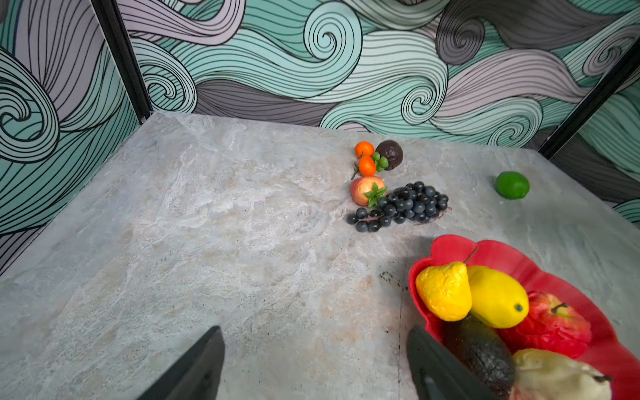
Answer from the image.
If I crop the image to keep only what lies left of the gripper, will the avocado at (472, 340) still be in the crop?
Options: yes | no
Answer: no
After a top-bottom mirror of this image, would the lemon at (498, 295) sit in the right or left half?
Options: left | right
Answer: right
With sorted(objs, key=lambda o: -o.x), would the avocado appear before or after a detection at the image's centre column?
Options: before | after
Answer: before
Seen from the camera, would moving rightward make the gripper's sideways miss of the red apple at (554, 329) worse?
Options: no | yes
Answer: no
